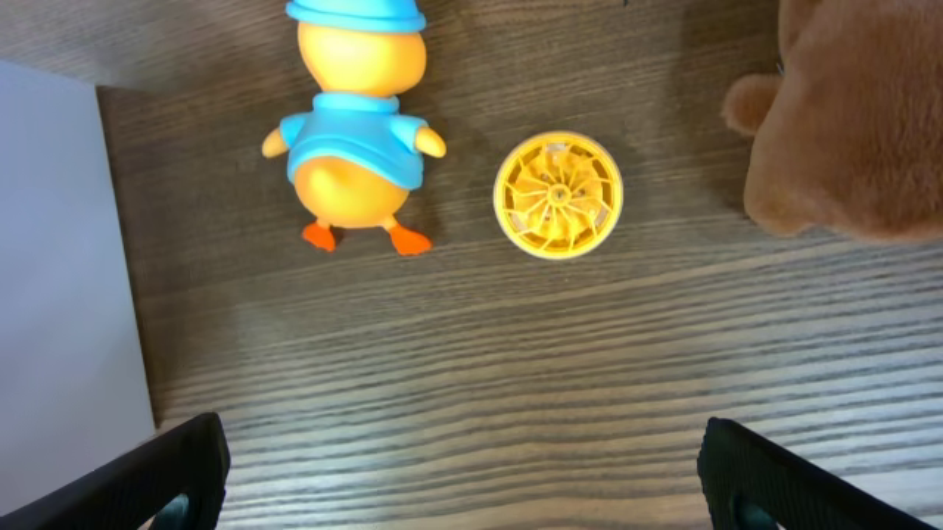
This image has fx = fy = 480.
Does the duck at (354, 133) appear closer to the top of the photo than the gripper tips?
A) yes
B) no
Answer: A) yes
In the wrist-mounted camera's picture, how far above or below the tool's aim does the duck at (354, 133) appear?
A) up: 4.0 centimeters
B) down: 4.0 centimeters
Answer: A) up: 4.0 centimeters
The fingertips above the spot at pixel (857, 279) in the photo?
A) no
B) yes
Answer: A) no
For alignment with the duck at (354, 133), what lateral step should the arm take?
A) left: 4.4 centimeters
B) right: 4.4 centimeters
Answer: A) left: 4.4 centimeters
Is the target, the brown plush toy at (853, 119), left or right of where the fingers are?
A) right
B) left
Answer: A) right
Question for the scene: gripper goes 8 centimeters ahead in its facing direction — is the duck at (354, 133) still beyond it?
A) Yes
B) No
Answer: A) Yes
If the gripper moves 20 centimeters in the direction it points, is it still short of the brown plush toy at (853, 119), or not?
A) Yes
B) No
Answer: B) No
